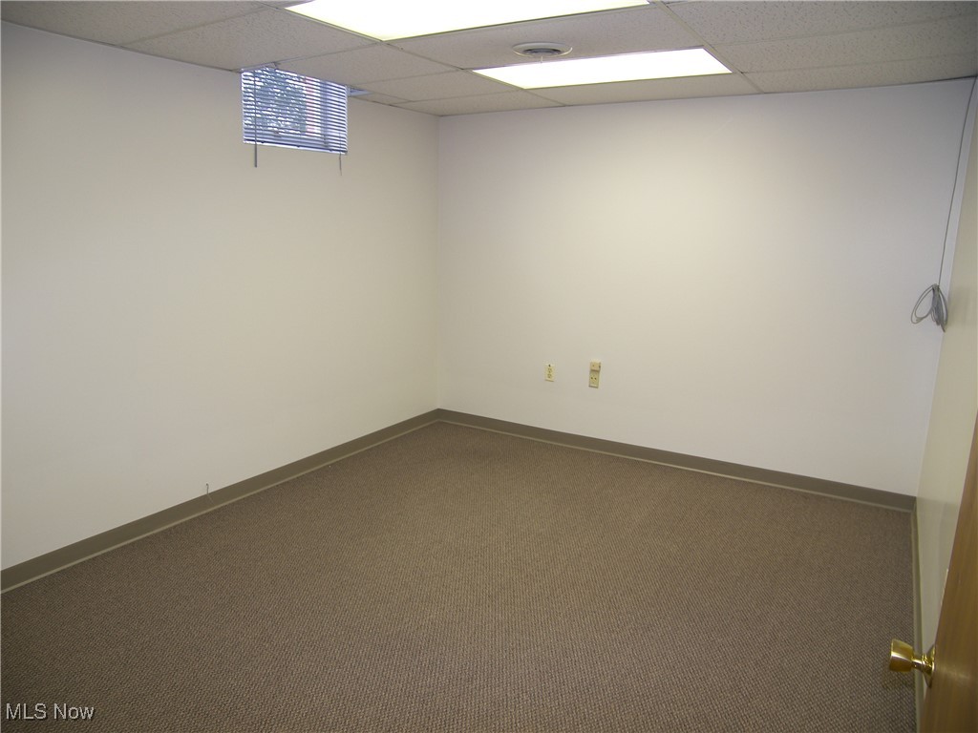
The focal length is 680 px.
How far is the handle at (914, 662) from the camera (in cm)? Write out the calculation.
Endpoints: (888, 658), (934, 666)
Real size ≈ 7.2 cm
Size in the image = √((934 - 888)² + (666 - 658)²) = 47 px
Distance = focal length · real size / size in the image = 680 · 7.2 / 47 = 104.2 cm
